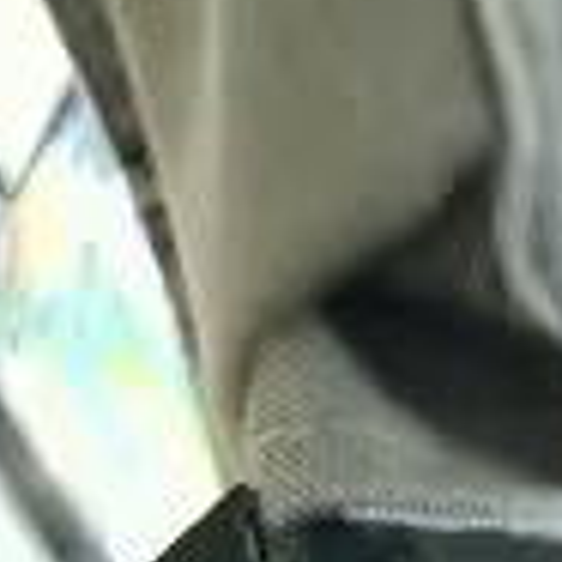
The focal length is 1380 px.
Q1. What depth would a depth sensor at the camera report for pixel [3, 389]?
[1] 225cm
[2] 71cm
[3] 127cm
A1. 2

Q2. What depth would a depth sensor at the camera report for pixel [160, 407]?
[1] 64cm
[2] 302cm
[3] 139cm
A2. 1

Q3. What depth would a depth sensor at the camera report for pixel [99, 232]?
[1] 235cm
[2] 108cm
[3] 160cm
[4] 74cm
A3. 4

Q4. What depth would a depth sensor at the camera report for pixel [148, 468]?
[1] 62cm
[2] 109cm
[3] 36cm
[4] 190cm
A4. 1

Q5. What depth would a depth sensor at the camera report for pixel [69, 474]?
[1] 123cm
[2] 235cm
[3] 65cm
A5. 3

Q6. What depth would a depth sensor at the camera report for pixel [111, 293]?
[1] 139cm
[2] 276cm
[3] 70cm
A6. 3

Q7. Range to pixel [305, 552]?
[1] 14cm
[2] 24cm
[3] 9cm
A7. 1

